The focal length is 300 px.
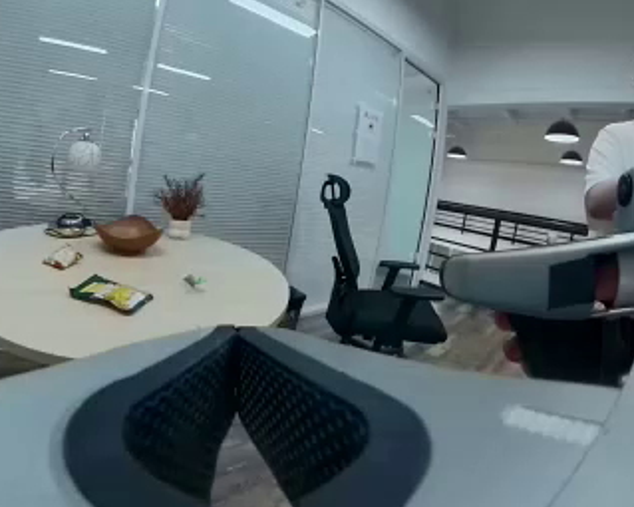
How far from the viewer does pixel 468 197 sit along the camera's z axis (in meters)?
3.850

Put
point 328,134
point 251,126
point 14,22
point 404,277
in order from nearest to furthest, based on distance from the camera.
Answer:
point 14,22
point 251,126
point 328,134
point 404,277

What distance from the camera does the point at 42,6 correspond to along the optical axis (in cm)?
63.6

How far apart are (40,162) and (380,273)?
2.870 metres

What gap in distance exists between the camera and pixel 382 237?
2916 millimetres

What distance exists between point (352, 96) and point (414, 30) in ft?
4.288

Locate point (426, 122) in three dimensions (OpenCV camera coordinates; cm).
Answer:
(124.3, -135.4, 311.1)

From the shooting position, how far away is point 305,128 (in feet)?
6.148

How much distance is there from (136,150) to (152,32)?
1.994 feet

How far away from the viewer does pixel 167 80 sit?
1.166 metres

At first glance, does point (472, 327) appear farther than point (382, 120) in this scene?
Yes

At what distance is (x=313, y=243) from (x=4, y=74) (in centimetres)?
210.8

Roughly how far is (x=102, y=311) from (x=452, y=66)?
13.580 ft

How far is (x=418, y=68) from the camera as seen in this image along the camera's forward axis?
277.3 cm

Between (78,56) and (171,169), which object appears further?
(171,169)

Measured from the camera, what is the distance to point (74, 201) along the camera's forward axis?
3.472 ft

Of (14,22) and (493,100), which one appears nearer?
(14,22)

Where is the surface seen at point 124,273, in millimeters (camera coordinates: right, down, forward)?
(-501, 74, 697)

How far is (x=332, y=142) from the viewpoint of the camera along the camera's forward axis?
2.098 metres

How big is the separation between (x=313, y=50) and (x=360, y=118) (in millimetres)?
687

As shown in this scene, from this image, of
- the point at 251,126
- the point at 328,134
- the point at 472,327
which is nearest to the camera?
the point at 251,126

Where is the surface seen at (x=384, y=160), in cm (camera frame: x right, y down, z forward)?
(61.8, -79.7, 262.2)

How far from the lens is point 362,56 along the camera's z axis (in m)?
2.107
